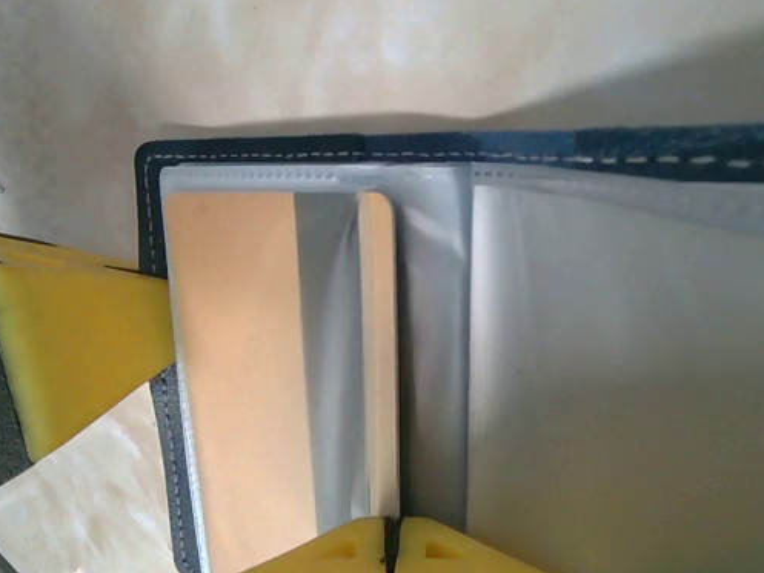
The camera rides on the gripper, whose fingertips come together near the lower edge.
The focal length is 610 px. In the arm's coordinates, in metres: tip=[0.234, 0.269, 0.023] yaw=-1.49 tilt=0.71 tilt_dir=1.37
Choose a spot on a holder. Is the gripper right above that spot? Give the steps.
Holder: at (358, 149)
Where the gripper would land: (415, 534)
Error right in the image ≈ -0.017 m
Error up in the image ≈ 0.060 m
Image right, in the arm's axes = (cos(yaw), sin(yaw)) = (cos(-1.49), sin(-1.49)) = (0.081, -0.997)
Image up, in the arm's axes = (-sin(yaw), cos(yaw)) = (0.997, 0.081)
Move = error right · image right + error up · image up = -0.017 · (0.081, -0.997) + 0.060 · (0.997, 0.081) = (0.058, 0.022) m
Target = tip + move = (0.234, 0.269) + (0.058, 0.022) = (0.292, 0.291) m
Length of the move = √(0.058² + 0.022²) = 0.062 m
Lined up (within 0.02 m)? 0.062 ≥ 0.02, so no
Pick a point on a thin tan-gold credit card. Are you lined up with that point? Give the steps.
Thin tan-gold credit card: at (377, 363)
Where the gripper would land: (415, 534)
Error right in the image ≈ -0.006 m
Error up in the image ≈ 0.029 m
Image right, in the arm's axes = (cos(yaw), sin(yaw)) = (cos(-1.49), sin(-1.49)) = (0.081, -0.997)
Image up, in the arm's axes = (-sin(yaw), cos(yaw)) = (0.997, 0.081)
Move = error right · image right + error up · image up = -0.006 · (0.081, -0.997) + 0.029 · (0.997, 0.081) = (0.028, 0.008) m
Target = tip + move = (0.234, 0.269) + (0.028, 0.008) = (0.262, 0.277) m
Length of the move = √(0.028² + 0.008²) = 0.029 m
Lined up (within 0.02 m)? 0.029 ≥ 0.02, so no
